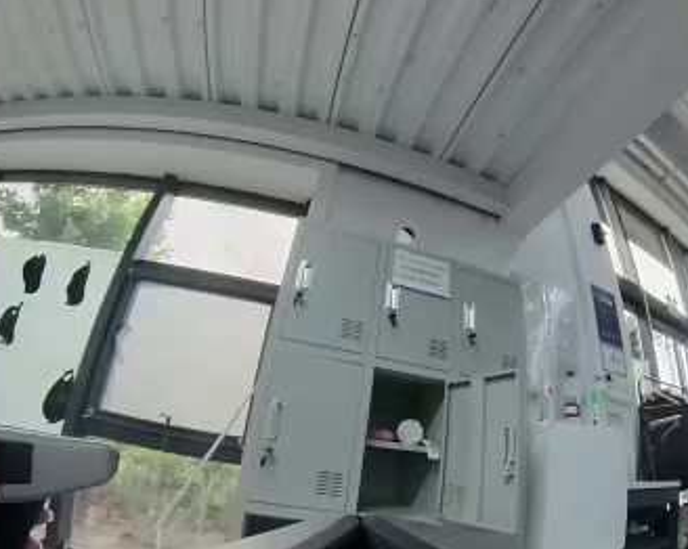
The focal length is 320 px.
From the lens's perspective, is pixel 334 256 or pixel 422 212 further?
pixel 422 212

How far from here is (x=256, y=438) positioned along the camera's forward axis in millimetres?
716

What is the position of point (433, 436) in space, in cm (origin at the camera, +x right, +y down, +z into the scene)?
(28.7, 51.4, 89.4)

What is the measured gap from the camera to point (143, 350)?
56.62 inches

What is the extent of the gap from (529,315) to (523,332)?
0.412ft

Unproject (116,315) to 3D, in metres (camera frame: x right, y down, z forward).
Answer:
(-1.178, 0.155, 1.463)

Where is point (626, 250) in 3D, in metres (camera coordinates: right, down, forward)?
(3.289, -0.476, 3.021)

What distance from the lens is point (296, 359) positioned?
2.785 ft

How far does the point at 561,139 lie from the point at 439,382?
5.326ft

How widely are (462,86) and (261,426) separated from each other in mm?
1853

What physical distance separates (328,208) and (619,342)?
2282 mm

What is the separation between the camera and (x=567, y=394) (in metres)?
1.020

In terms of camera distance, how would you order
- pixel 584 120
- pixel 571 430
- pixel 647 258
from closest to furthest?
pixel 571 430, pixel 584 120, pixel 647 258

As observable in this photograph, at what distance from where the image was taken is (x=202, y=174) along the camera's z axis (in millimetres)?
1950

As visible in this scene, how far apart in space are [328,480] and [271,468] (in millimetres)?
151

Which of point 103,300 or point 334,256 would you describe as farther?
point 103,300

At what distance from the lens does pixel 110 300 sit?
1452 millimetres

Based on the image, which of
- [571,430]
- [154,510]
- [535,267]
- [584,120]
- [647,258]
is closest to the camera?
[571,430]

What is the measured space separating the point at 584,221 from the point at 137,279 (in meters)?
3.406

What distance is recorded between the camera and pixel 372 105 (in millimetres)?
1798

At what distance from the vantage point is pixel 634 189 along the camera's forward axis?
145.82 inches

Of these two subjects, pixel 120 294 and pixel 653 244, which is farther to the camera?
pixel 653 244

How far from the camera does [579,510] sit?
2.292 feet
